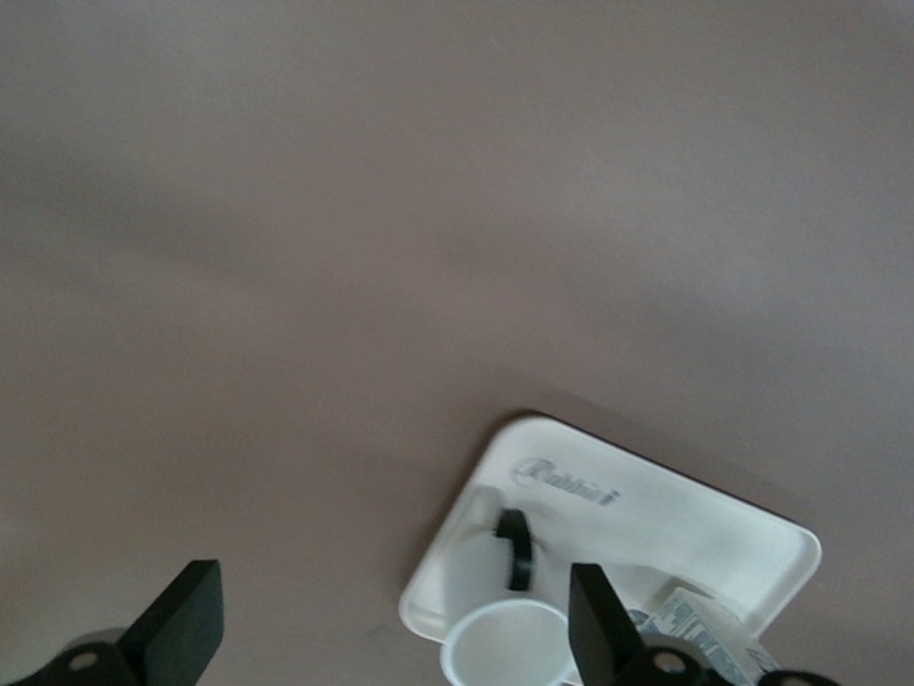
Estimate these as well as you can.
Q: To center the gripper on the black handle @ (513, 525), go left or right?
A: Right.
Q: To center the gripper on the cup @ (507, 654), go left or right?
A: Right.
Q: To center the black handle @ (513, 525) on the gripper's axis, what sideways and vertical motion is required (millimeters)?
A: 67mm to the right / 68mm down.
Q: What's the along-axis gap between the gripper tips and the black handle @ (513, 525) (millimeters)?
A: 245mm.
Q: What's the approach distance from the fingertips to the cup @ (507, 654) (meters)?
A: 0.259m.
